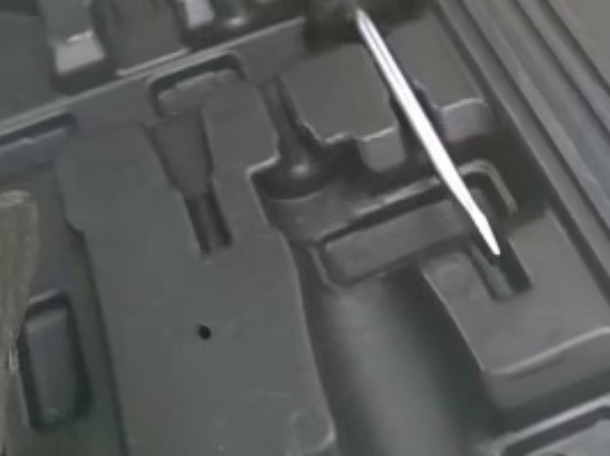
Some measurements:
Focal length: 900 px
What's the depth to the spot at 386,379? Estimated at 0.179 m.
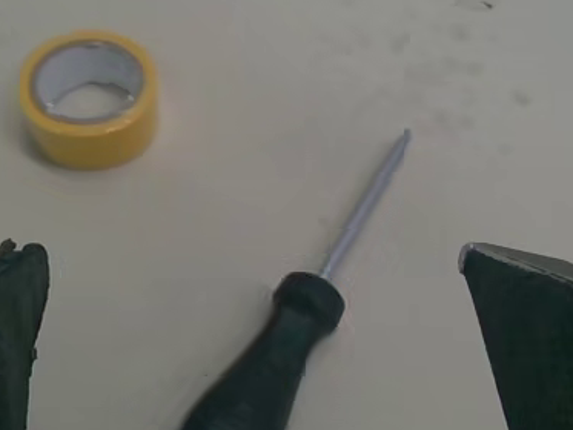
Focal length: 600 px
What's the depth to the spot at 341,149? Estimated at 0.224 m.
